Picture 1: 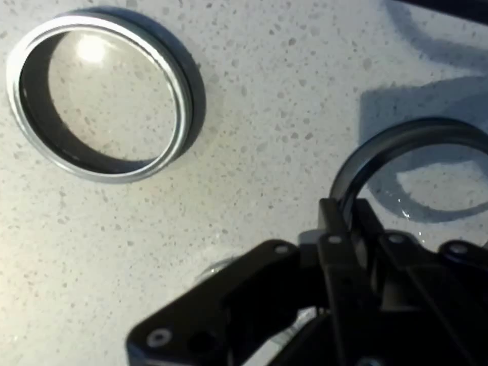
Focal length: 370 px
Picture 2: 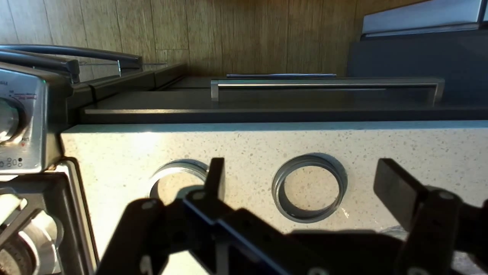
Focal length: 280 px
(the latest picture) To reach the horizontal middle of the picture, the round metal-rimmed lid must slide left.
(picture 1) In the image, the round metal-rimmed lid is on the left.
